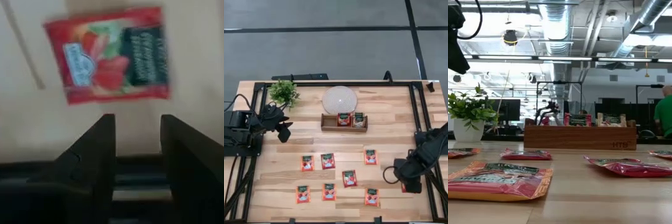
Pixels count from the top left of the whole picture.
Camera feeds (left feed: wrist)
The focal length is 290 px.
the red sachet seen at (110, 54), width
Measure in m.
0.075 m

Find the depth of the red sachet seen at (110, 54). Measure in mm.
189 mm

